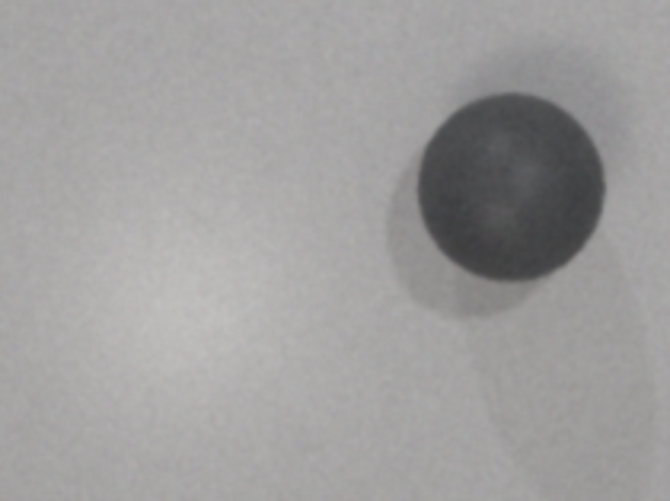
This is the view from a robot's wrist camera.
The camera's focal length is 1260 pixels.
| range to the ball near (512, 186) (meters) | 0.35 |
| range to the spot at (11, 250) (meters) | 0.43 |
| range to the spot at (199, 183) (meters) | 0.41 |
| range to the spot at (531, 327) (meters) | 0.42 |
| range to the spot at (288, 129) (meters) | 0.41 |
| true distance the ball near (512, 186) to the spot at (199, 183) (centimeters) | 11 |
